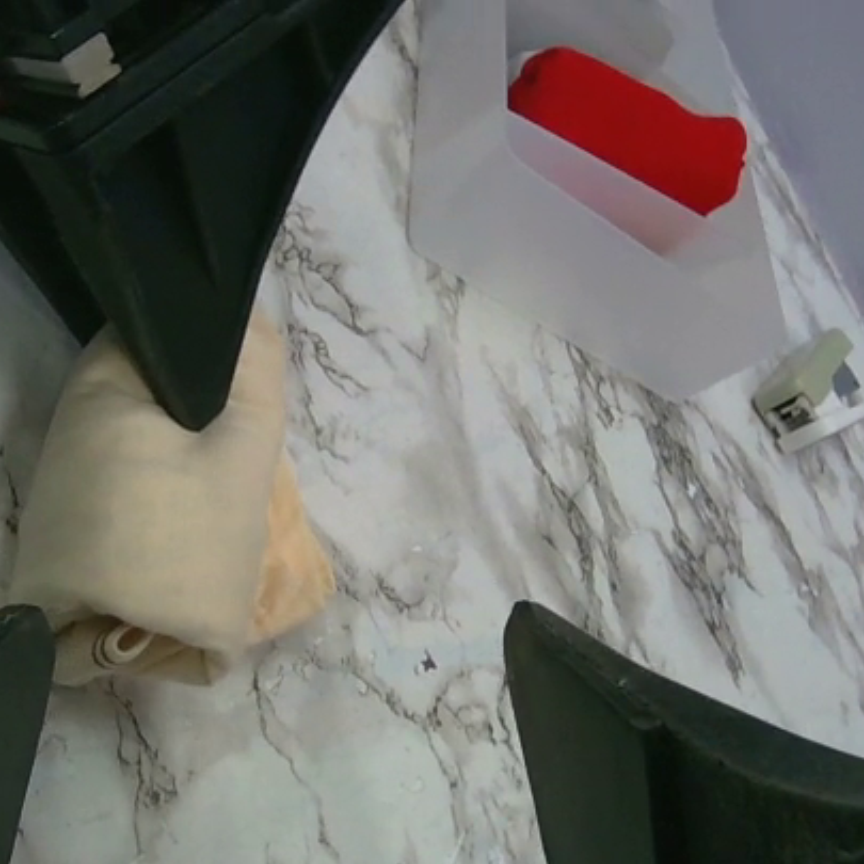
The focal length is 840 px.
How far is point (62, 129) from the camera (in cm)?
13.9
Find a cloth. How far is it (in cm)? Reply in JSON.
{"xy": [679, 152], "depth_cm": 37.9}
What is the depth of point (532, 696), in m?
0.131
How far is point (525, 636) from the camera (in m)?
0.135
